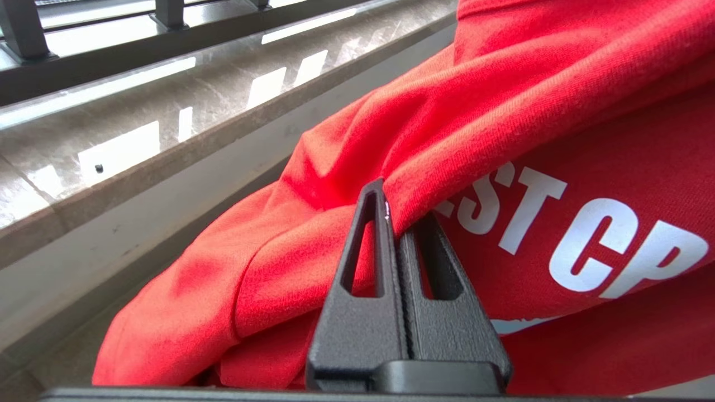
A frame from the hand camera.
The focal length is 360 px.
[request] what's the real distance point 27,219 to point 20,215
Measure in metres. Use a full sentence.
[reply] The Euclidean distance from point 27,219 to point 20,215 measures 0.005 m.
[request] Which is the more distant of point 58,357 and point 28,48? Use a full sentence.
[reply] Of the two, point 58,357 and point 28,48, the farther is point 58,357.
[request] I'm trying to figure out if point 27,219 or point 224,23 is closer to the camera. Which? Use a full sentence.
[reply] In the depth comparison of point 27,219 and point 224,23, the closer one is point 27,219.
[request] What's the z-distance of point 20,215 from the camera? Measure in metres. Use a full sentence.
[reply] In this image, the depth of point 20,215 is roughly 0.272 m.
